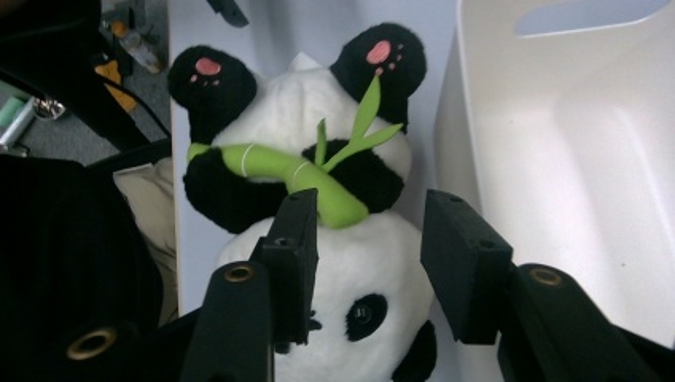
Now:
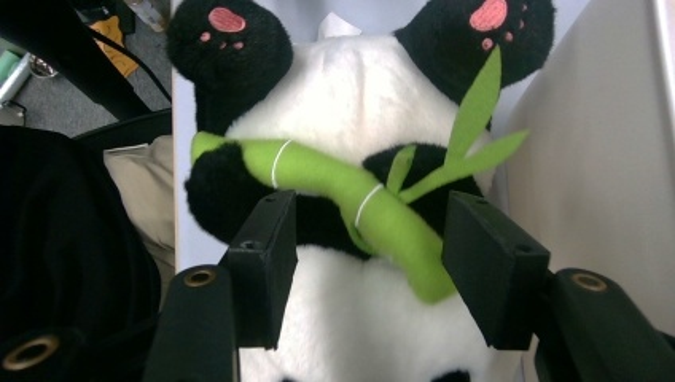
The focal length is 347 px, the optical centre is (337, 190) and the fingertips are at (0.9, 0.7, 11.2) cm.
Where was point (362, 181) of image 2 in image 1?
[298, 162]
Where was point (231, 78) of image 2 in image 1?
[211, 103]
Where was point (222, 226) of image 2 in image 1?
[209, 203]
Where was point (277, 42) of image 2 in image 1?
[242, 79]
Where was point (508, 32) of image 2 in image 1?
[391, 63]
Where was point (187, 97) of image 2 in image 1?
[183, 121]
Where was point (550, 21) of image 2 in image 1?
[421, 55]
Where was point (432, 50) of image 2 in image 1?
[347, 78]
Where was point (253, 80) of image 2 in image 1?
[228, 105]
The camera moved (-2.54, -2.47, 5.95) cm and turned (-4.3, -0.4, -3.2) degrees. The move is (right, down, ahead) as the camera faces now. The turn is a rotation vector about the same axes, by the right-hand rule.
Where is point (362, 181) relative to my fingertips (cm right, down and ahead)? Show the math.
Match in image 1: (298, 162)
Lens distortion: small
With the camera's turn undone = (298, 162) rotated by (4.3, 0.4, 3.2) degrees = (302, 134)
Parallax in x = 302 - 362 = -60 px
Pixels from centre = 302 - 337 = -35 px
Depth = (focal length * move right - pixels from centre * move ahead) / parallax = (347 * (-2.54) - (-35) * 5.95) / (-60) = (-881.38 - (-208.25)) / (-60) = -673.13 / (-60) = 11.2 cm
Right of the camera = (x - centre x) * depth / focal length = (362 - 337) * 11.2 / 347 = 0.8 cm
Down from the camera = (y - centre y) * depth / focal length = (181 - 190) * 11.2 / 347 = -0.3 cm
Offset = (right, down, depth) - fingertips = (0.8, -0.3, 11.2) - (0.9, 0.7, 11.2) = (-0.1, -1.0, 0.0) cm
Would the fingertips close on that exact spot? yes
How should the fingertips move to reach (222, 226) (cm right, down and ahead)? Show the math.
Match in image 1: (209, 203)
Lens distortion: small
With the camera's turn undone = (209, 203) rotated by (4.3, 0.4, 3.2) degrees = (212, 170)
Parallax in y = 170 - 226 = -56 px
Pixels from centre = 170 - 190 = -20 px
Depth = (focal length * move down - pixels from centre * move ahead) / parallax = (347 * (-2.47) - (-20) * 5.95) / (-56) = (-857.09 - (-119)) / (-56) = -738.09 / (-56) = 13.2 cm
Right of the camera = (x - centre x) * depth / focal length = (222 - 337) * 13.2 / 347 = -4.4 cm
Down from the camera = (y - centre y) * depth / focal length = (226 - 190) * 13.2 / 347 = 1.4 cm
Offset = (right, down, depth) - fingertips = (-4.4, 1.4, 13.2) - (0.9, 0.7, 11.2) = (-5.3, 0.7, 2.0) cm
Would the fingertips close on that exact spot? no
